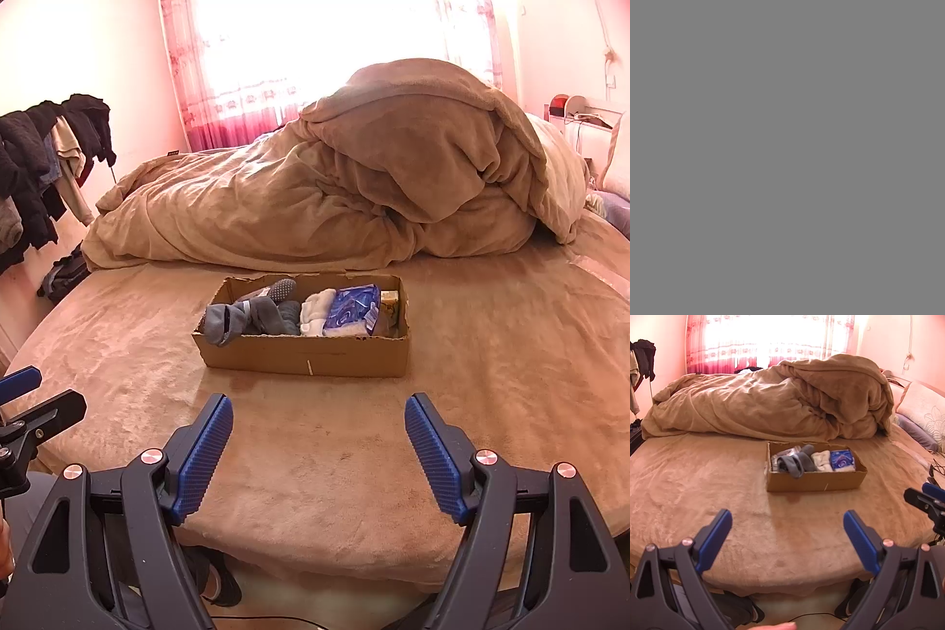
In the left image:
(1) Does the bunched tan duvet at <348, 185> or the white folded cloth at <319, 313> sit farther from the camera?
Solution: I think the bunched tan duvet.
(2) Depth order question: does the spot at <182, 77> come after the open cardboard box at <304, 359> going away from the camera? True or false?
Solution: true
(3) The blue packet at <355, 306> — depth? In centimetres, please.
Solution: Looks like 32.5 cm.
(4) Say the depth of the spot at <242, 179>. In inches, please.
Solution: I'd estimate 21.3 in.
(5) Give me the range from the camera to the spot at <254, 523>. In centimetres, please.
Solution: 23.5 cm from the camera.
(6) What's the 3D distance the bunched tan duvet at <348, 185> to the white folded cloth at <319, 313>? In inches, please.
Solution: I get 11.2 in.
